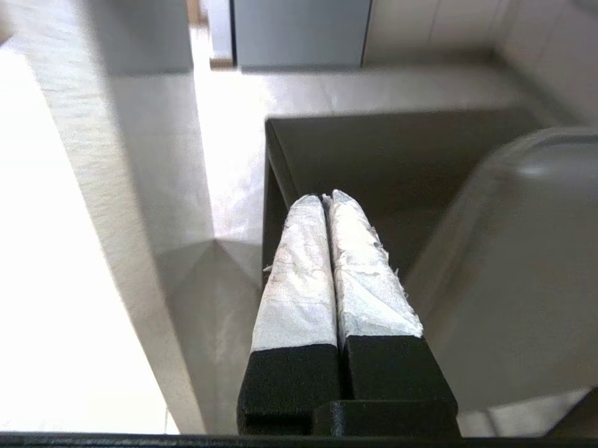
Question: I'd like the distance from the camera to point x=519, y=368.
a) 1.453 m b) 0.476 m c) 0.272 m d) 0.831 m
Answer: c

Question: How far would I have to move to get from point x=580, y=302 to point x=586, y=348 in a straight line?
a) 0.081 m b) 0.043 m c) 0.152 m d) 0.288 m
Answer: a

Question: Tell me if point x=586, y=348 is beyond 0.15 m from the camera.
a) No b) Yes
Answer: b

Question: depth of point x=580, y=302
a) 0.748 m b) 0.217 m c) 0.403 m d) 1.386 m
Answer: b

